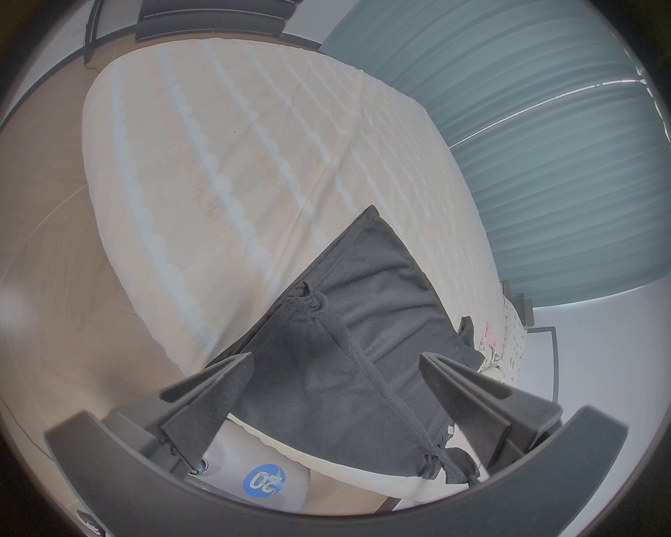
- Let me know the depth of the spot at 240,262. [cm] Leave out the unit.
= 15.3
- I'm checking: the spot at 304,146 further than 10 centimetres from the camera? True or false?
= true
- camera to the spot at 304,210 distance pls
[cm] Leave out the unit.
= 20.0
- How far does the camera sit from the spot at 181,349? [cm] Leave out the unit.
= 11.3
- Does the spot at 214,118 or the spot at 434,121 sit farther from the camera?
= spot at 434,121
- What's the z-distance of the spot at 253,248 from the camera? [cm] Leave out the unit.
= 16.2
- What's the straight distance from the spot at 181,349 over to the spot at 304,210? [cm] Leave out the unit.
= 18.2
